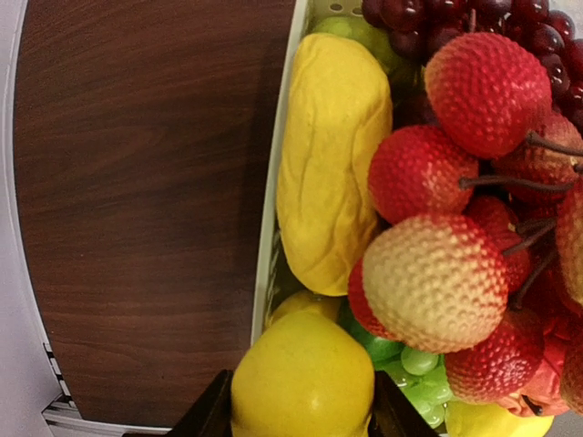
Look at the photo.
<question>Judge whether point (472, 60) lies more than 100 mm away from the camera.</question>
<answer>no</answer>
<question>Judge whether point (359, 189) lies more than 200 mm away from the camera.</question>
<answer>no</answer>
<question>Judge whether point (107, 208) lies more than 100 mm away from the camera.</question>
<answer>yes</answer>
